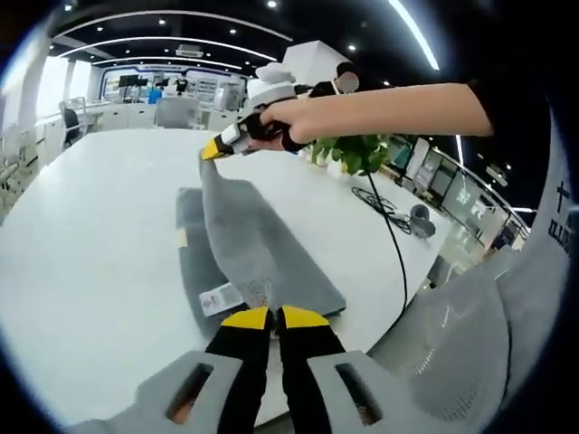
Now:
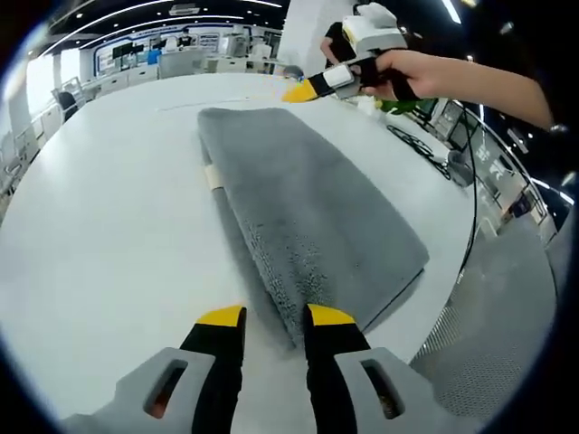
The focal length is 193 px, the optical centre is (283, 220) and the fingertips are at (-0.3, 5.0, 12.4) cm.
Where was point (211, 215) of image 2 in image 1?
[177, 269]
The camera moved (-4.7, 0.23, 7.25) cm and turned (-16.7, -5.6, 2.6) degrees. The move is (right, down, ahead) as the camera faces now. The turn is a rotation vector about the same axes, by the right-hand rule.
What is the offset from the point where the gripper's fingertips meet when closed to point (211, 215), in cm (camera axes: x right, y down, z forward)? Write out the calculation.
Match in image 1: (177, 269)
Lens distortion: too large to triangulate
Depth ≈ 16.8 cm
Right of the camera ≈ -6.6 cm
Down from the camera ≈ -0.4 cm
Offset = (right, down, depth) - fingertips = (-6.6, -0.4, 16.8) - (-0.3, 5.0, 12.4) = (-6.3, -5.4, 4.4) cm
Between the fingers? no
